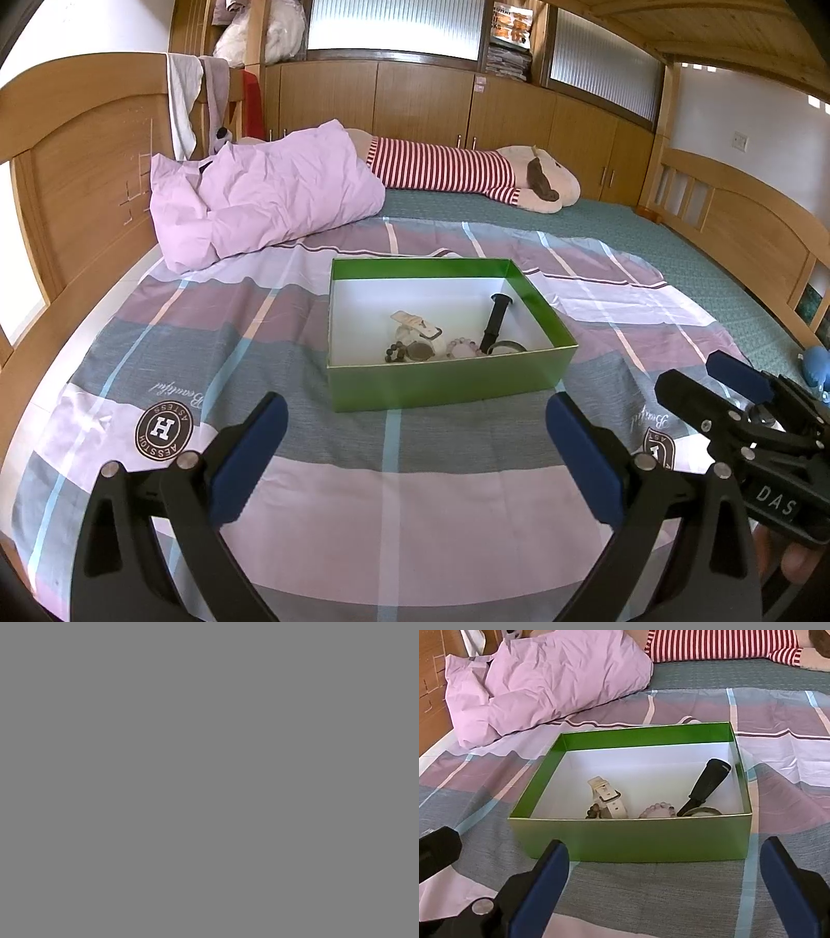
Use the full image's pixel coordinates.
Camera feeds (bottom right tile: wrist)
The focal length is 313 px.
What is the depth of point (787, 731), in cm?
55.8
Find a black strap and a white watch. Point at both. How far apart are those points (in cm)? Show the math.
Black strap: at (704, 784), depth ≈ 43.2 cm
White watch: at (612, 799), depth ≈ 36.9 cm
Difference across the image ≈ 12.0 cm
Depth difference = 43.2 − 36.9 = 6.3 cm
Straight-line distance = √(difference across the image² + depth difference²) = √(12.0² + 6.3²) = 13.6 cm
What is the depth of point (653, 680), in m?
0.90
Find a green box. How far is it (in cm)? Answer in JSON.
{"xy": [630, 838], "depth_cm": 32.4}
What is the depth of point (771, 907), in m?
0.28
